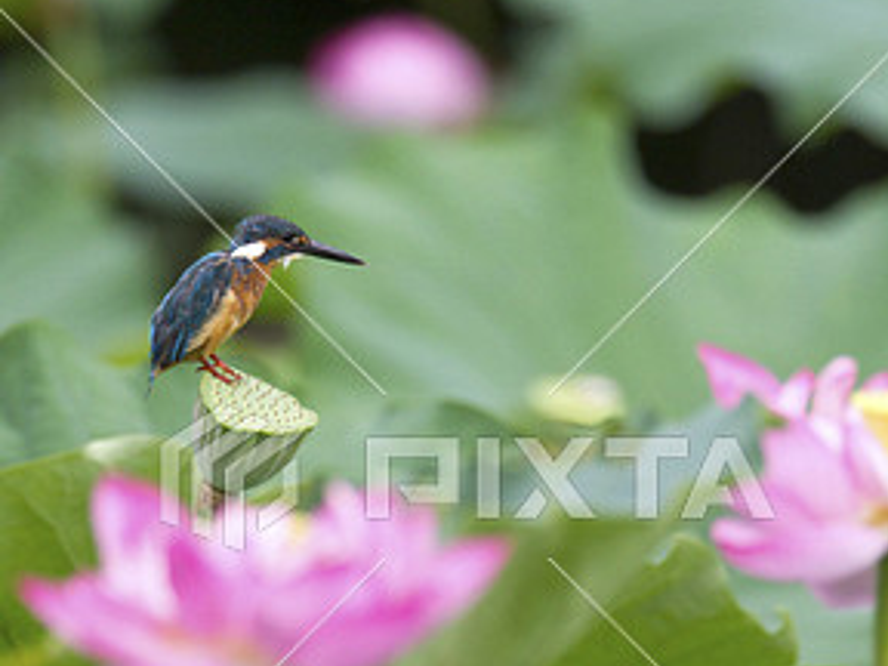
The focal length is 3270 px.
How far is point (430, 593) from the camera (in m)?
1.50
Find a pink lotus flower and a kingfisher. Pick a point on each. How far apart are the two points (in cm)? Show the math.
Pink lotus flower: pixel (245, 636), depth ≈ 152.5 cm
Kingfisher: pixel (226, 294), depth ≈ 181.3 cm
Difference in the image plane ≈ 17.9 cm
Depth difference = 181.3 − 152.5 = 28.8 cm
Total distance = √(difference in the image plane² + depth difference²) = √(17.9² + 28.8²) = 33.9 cm
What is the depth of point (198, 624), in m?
1.51
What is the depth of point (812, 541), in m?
1.75
